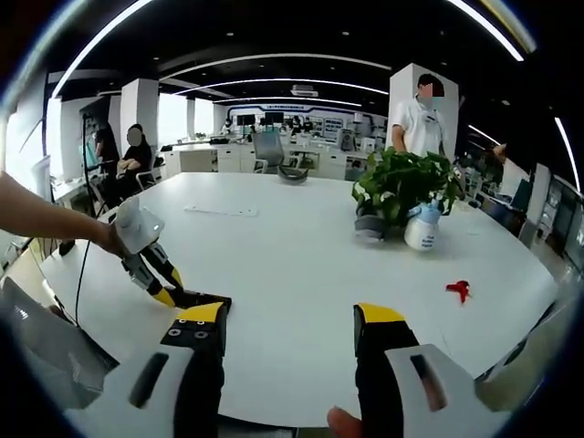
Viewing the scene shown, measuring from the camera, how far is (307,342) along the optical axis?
0.862 ft

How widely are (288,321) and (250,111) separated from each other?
552.7 centimetres

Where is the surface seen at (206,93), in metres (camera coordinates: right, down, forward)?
(-2.247, -3.412, 4.000)

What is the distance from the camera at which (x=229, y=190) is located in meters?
0.893

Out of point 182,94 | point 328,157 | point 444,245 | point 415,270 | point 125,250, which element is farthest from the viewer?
point 182,94

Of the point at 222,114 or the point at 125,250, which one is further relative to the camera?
the point at 222,114

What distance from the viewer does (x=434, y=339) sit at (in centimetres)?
23.3

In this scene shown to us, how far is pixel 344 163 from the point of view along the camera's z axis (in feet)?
7.773

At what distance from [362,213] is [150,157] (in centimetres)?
232.3

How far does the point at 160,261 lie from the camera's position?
293 mm

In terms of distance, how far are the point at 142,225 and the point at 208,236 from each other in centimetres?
30.6

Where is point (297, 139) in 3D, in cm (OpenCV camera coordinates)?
(10.4, -129.3, 287.6)

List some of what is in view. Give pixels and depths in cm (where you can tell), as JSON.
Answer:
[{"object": "black remote", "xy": [206, 299]}, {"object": "potted plant", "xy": [401, 193], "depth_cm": 48.5}]

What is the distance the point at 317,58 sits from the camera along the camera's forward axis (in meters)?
2.313

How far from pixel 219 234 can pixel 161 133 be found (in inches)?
169.97

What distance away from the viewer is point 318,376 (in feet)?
0.681

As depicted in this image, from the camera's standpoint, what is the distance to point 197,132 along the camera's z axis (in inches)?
167.10

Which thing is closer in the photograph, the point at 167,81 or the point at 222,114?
the point at 167,81
